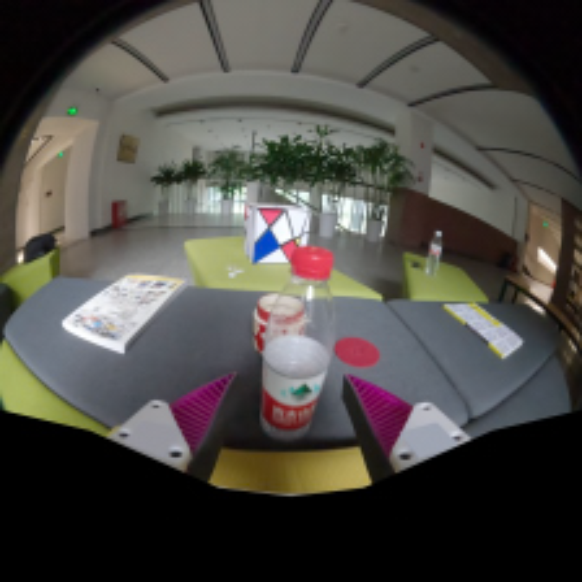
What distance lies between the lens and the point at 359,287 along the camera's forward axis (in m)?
0.734

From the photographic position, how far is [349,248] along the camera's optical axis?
10.537ft

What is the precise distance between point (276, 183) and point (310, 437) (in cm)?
363.0

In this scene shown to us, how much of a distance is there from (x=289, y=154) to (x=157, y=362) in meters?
3.530

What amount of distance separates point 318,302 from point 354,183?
162.50 inches

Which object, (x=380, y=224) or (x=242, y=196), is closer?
(x=380, y=224)

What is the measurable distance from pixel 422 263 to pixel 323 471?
4.350 ft

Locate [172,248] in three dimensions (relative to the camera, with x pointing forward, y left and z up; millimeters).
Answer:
(2441, 1426, 507)

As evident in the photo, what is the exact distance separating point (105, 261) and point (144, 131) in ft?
14.005

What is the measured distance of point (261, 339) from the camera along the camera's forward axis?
0.374 meters

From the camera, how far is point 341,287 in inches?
28.15

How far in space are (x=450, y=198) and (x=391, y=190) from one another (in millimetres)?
4128

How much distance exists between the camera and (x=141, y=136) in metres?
3.546

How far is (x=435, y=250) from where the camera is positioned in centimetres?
97.4

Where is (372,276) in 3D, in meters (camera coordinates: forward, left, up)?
(2.158, -0.808, 0.135)

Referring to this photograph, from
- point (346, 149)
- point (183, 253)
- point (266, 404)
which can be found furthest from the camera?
point (346, 149)

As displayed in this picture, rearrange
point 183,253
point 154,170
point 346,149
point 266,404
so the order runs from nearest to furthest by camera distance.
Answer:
point 266,404 → point 183,253 → point 346,149 → point 154,170

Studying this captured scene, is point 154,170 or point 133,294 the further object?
point 154,170

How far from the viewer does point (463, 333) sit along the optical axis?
502 mm

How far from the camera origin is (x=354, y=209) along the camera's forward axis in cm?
508.5

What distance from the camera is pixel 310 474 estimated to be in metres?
0.172

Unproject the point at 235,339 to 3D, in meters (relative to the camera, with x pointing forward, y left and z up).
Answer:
(0.421, 0.108, -0.093)

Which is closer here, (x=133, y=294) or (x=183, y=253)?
(x=133, y=294)
